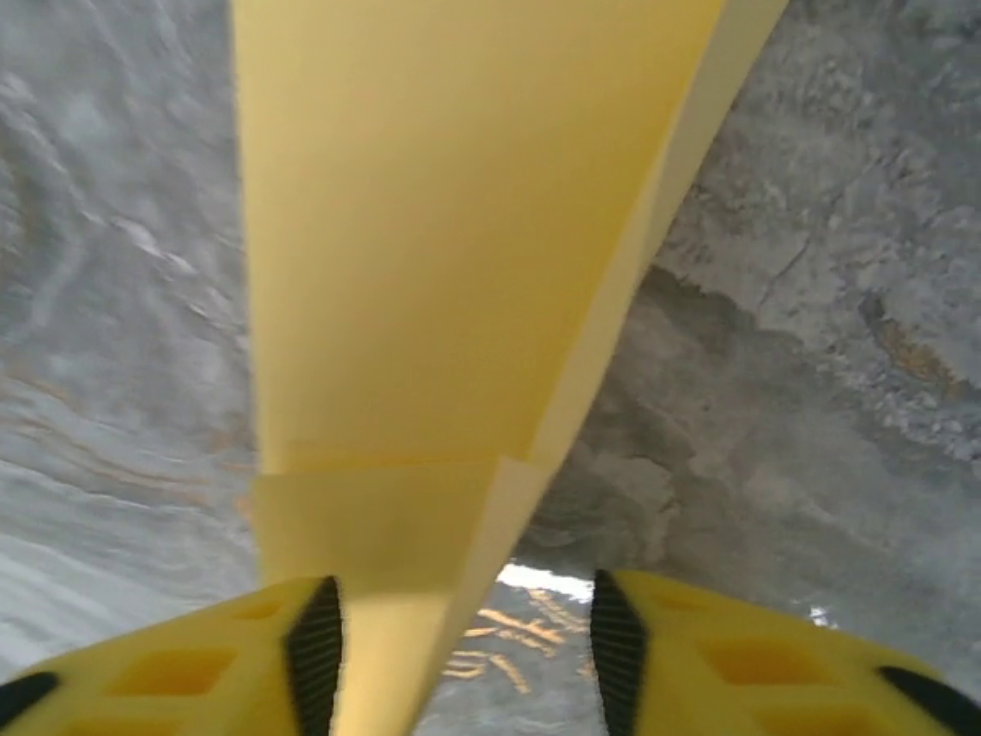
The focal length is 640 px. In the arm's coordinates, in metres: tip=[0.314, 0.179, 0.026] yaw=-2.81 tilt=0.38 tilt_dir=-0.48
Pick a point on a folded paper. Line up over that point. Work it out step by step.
Folded paper: at (440, 247)
Going straight down, the gripper lands at: (480, 576)
Offset right in the picture ≈ -0.005 m
Offset up in the picture ≈ 0.051 m
Picture right, in the arm's axes = (cos(yaw), sin(yaw)) = (cos(-2.81), sin(-2.81)) = (-0.946, -0.326)
Picture up, in the arm's axes = (-sin(yaw), cos(yaw)) = (0.326, -0.946)
Move = offset right · picture right + offset up · picture up = -0.005 · (-0.946, -0.326) + 0.051 · (0.326, -0.946) = (0.021, -0.047) m
Goal = tip + move = (0.314, 0.179) + (0.021, -0.047) = (0.335, 0.132) m
Length of the move = √(0.021² + (-0.047)²) = 0.051 m
Already lined up (within 0.02 m)? 0.051 ≥ 0.02, so no
